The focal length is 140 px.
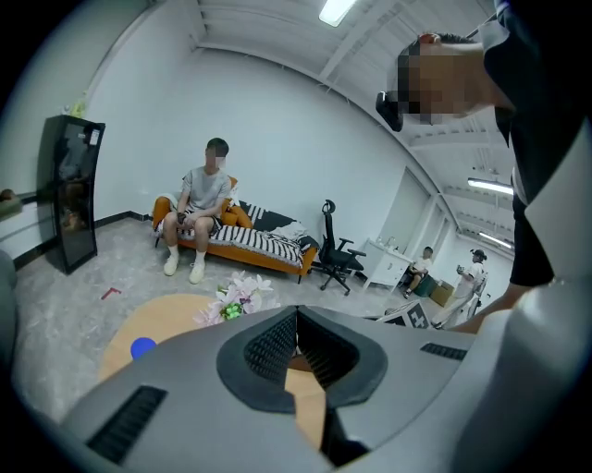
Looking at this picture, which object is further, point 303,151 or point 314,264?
point 314,264

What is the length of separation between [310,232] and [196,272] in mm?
1575

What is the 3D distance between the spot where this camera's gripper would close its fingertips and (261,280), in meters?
0.31

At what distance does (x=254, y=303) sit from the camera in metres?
0.31

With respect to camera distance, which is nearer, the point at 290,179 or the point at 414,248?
the point at 290,179

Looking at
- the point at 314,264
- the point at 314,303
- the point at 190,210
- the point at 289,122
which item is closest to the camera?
the point at 190,210

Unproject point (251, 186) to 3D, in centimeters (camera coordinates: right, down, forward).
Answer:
(-56.0, -68.3, 172.2)

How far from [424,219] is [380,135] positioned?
242.2 cm

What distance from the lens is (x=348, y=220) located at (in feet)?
7.26

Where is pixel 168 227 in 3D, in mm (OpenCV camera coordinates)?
(-941, -81, 846)

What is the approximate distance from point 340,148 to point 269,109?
3.699ft

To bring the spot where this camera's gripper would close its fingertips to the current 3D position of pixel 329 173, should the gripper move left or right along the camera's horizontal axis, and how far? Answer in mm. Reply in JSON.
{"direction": "right", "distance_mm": 507}

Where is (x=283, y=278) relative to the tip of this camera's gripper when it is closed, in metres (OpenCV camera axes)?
(-0.136, 0.428, 1.528)

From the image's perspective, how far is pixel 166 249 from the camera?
1.16 m

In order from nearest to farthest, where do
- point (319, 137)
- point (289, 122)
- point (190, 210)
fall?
point (190, 210), point (289, 122), point (319, 137)

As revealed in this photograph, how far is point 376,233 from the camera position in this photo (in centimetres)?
246.0

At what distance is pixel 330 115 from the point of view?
1.61 metres

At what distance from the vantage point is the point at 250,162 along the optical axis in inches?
63.69

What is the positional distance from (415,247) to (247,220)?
12.646 feet

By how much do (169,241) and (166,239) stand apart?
3.5 centimetres

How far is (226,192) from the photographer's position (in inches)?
46.18

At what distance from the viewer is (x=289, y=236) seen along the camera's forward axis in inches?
67.76

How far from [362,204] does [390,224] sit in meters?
0.97

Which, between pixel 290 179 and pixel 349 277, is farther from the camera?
pixel 349 277

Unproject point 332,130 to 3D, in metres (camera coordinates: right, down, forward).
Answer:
(0.551, -1.553, 1.689)

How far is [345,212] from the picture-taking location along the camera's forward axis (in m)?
2.15

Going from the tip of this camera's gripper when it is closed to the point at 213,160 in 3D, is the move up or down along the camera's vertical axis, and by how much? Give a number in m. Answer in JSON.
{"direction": "up", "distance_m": 0.705}
